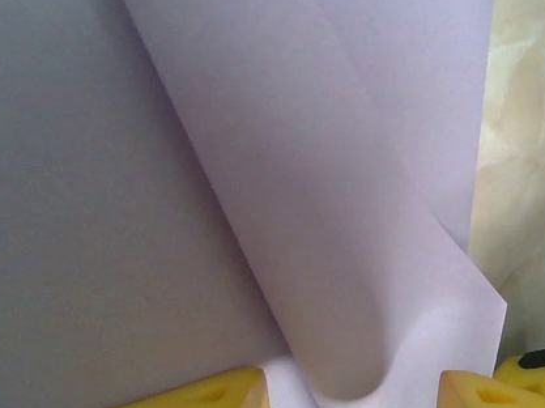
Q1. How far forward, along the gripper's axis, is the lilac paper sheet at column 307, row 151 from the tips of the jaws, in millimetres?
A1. 7 mm

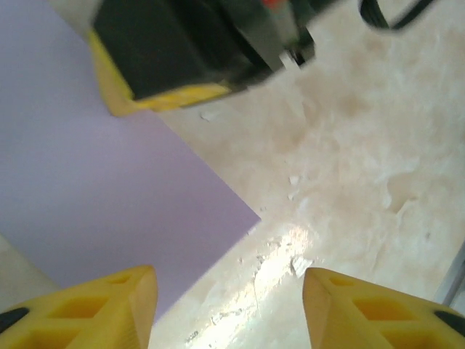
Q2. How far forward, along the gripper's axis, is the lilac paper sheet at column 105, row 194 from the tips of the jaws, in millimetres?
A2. 69 mm

